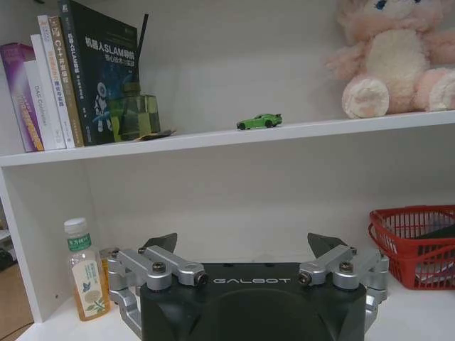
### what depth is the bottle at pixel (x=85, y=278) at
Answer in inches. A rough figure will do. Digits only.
21

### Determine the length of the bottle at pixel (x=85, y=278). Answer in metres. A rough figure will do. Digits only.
0.21

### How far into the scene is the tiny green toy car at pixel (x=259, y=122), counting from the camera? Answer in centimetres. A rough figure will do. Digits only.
49

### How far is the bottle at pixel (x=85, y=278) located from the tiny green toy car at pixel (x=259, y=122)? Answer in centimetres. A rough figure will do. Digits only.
45

